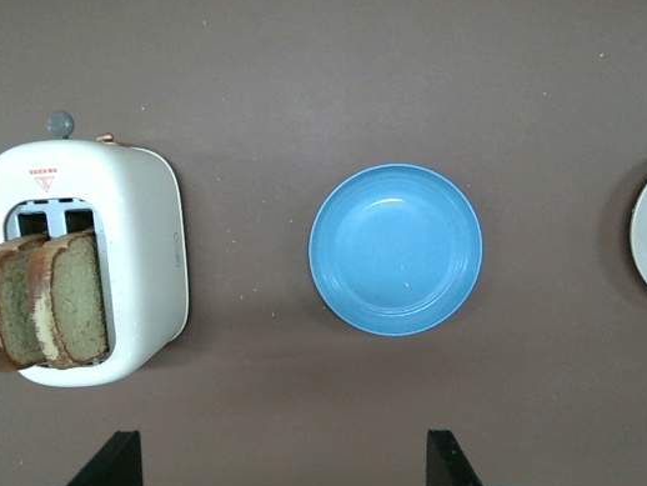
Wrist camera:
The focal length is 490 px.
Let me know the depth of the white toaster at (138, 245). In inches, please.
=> 17.3in
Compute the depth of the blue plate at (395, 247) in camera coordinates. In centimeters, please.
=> 57.1cm
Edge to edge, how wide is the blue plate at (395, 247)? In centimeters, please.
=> 19.9cm
